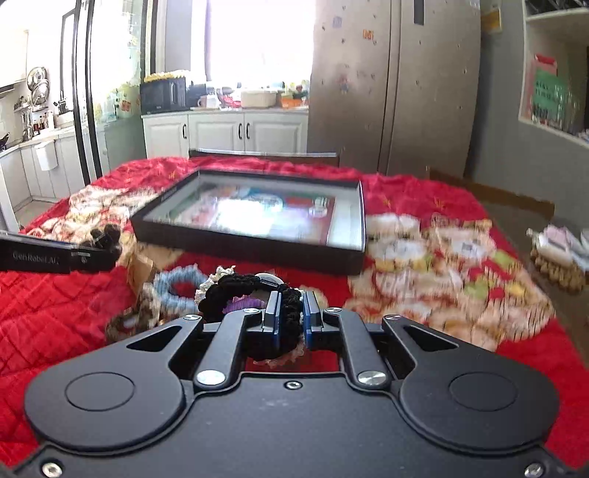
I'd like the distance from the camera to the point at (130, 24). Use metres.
1.49

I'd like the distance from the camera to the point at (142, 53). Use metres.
1.73

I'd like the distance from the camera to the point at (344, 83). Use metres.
1.22

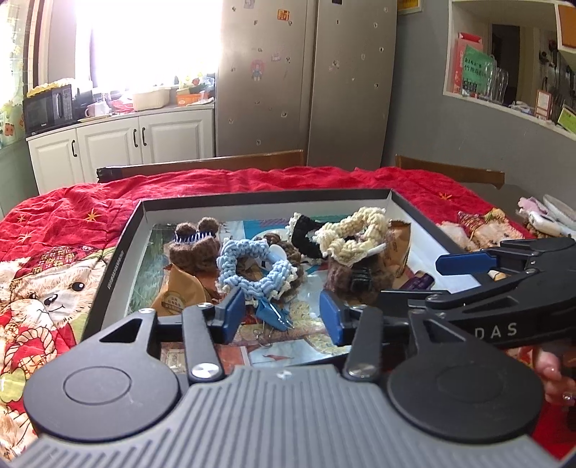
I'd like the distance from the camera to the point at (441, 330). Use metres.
0.08

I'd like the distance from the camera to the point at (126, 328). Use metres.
0.08

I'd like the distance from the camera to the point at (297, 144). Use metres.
1.28

